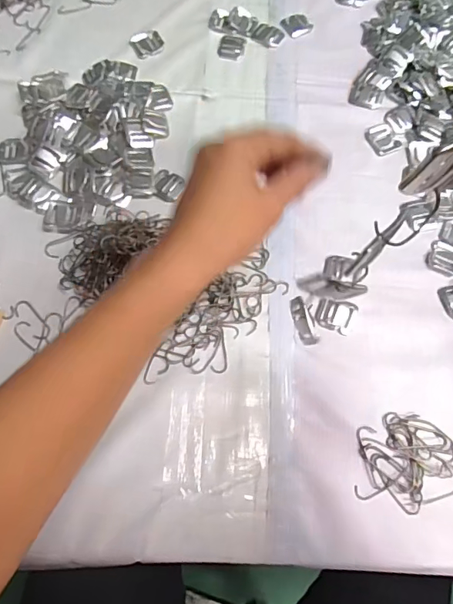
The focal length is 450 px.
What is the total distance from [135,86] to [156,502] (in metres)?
0.425

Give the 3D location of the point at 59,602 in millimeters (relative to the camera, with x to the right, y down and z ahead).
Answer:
(-140, 253, 381)

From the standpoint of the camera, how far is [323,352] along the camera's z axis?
1.319 ft

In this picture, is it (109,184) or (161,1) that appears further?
(161,1)

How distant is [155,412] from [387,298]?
0.233 meters

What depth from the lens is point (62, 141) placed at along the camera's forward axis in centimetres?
46.8

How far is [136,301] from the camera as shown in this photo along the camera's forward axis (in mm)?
242

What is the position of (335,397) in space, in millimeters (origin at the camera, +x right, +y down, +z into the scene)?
(93, 82, 387)

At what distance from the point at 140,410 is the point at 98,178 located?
0.768 ft

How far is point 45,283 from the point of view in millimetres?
409

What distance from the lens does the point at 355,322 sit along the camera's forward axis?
0.412m

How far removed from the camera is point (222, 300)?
41.1 cm

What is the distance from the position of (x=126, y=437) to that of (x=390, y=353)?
0.236m

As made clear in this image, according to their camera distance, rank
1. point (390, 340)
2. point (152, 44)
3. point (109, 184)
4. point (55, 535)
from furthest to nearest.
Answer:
1. point (152, 44)
2. point (109, 184)
3. point (390, 340)
4. point (55, 535)

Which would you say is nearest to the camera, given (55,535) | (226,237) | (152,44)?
(226,237)

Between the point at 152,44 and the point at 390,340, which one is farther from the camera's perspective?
the point at 152,44

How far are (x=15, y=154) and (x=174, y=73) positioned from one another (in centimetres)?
20.2

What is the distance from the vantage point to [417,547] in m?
0.347

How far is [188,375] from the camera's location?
38.8 cm

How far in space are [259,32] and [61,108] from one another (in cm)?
26.1

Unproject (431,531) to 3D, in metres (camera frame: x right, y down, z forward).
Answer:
(0.159, 0.178, 0.351)

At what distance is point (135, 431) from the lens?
0.368 meters
